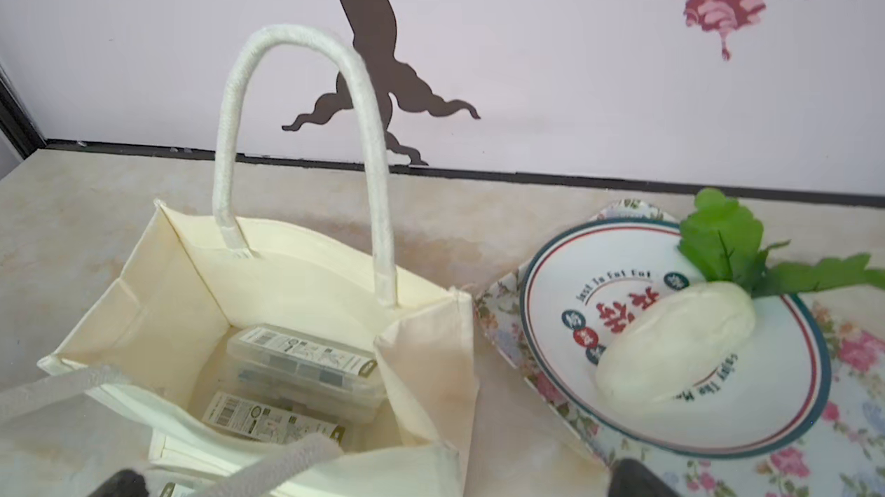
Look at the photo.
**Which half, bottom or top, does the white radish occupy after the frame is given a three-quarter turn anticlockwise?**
bottom

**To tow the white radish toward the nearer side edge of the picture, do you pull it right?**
yes

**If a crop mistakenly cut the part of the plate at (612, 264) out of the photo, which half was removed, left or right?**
right

